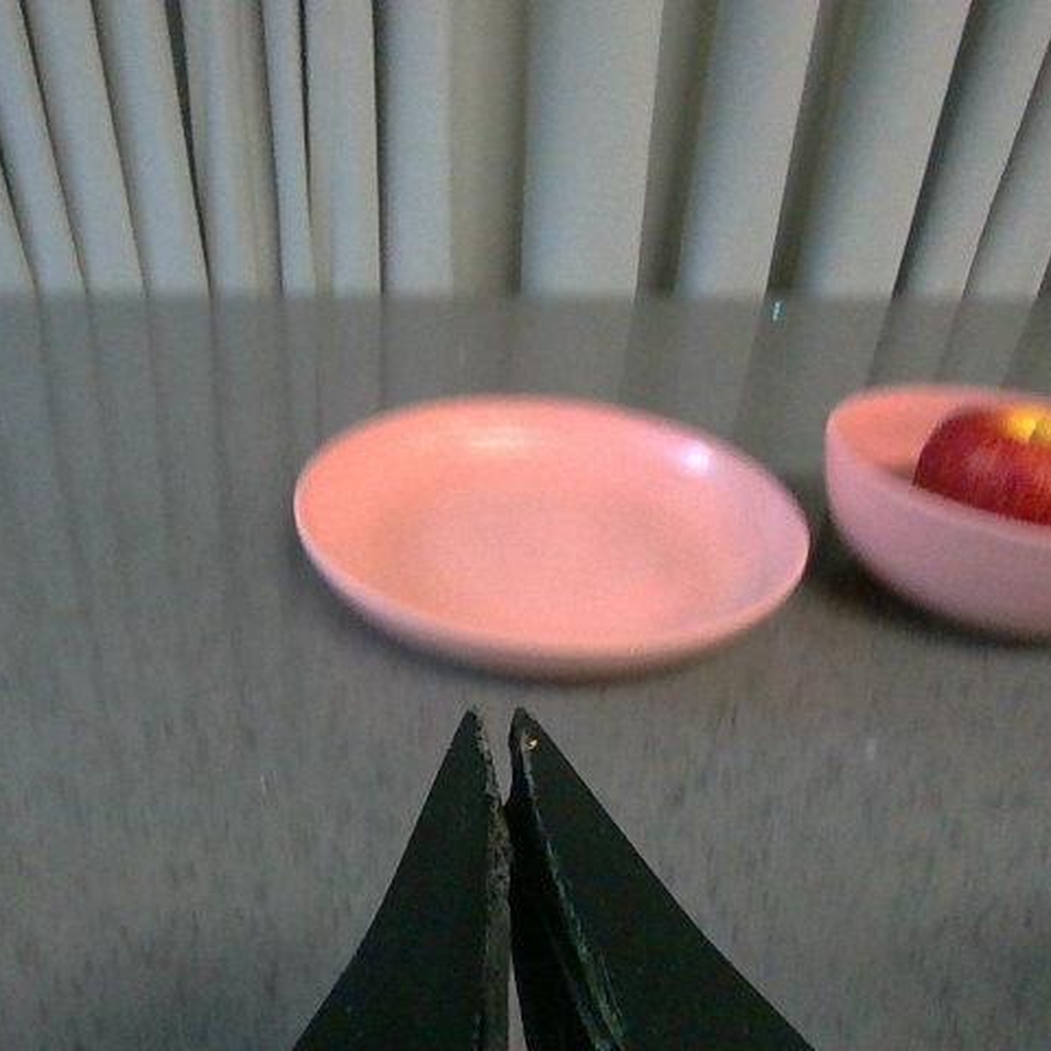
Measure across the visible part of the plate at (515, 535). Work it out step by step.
True size ≈ 18.4 cm
Opposite edges: (297, 522), (806, 553)
Apparent size = sqrt((806 - 297)^2 + (553 - 522)^2) = 510 px
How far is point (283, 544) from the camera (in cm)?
36.4
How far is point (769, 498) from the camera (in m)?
0.35
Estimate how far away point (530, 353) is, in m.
0.59
